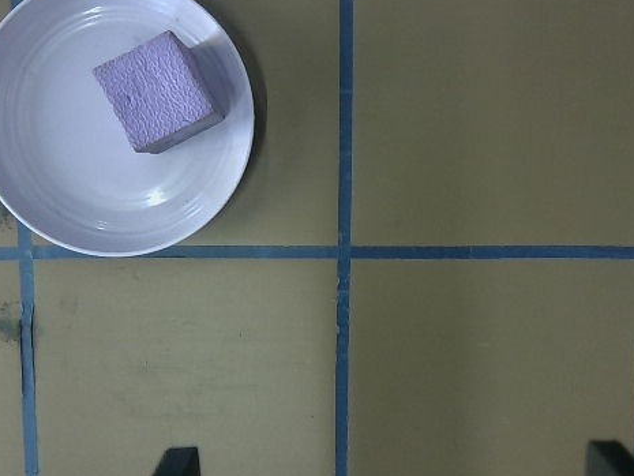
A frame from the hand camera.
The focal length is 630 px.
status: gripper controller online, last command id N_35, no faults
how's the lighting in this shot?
a bit dim, with soft shadows

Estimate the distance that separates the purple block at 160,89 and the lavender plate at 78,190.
11.7 cm

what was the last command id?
N_35

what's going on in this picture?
a purple block sits on a pale round plate at the upper left of a tan surface marked with blue tape lines, with dark gripper tips at the bottom edge.

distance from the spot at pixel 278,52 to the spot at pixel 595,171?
25.7 cm

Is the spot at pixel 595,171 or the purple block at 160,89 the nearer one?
the purple block at 160,89

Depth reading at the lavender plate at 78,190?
47.4 cm

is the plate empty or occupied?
occupied

